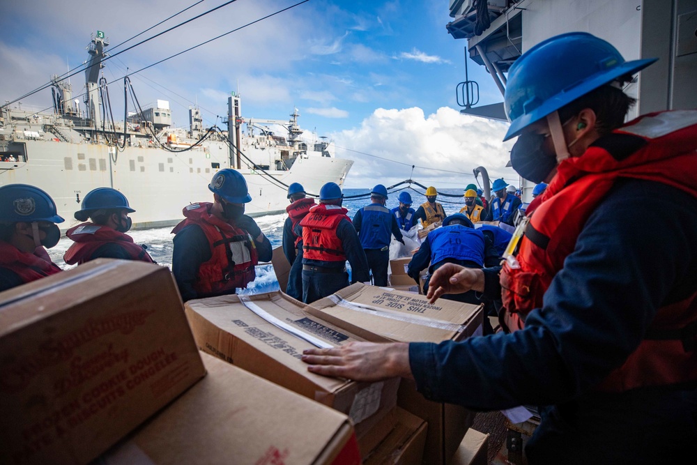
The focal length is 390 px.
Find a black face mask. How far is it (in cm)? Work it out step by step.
Location: (532, 158)
Opposite edges: (521, 135), (543, 180)
Size in the image = sqrt((543 - 521)^2 + (180 - 135)^2) = 50 px
Real size: about 11.4 cm
Depth = focal length * real size / size in the image = 390 * 11.4 / 50 = 88.9 cm
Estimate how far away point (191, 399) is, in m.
0.672
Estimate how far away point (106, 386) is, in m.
0.576
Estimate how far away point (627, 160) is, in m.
0.692
